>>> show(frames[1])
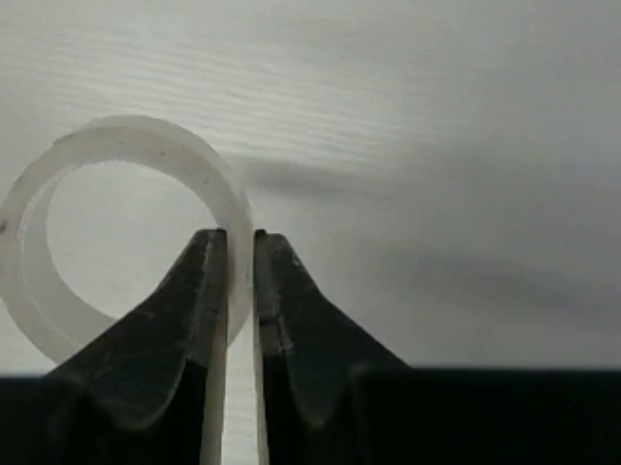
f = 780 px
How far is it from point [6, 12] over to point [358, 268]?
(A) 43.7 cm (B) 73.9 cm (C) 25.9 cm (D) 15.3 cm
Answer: D
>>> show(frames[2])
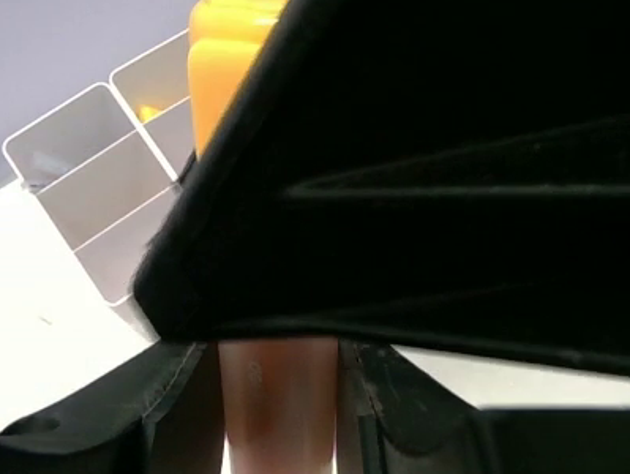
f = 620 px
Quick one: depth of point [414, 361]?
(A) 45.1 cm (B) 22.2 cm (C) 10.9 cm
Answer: A
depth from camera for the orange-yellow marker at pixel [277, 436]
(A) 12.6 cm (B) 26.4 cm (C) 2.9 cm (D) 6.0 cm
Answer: A
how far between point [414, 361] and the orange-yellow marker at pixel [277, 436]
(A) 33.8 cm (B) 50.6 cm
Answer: A
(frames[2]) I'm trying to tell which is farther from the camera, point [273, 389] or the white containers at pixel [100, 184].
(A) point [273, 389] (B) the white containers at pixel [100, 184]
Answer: B
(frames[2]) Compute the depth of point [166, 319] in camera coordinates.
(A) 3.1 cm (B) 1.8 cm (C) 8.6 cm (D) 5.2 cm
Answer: C
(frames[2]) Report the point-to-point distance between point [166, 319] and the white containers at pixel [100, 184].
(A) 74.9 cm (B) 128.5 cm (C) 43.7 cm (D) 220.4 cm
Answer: C
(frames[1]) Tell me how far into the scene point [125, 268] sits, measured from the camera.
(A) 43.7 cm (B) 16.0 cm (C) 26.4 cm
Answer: C
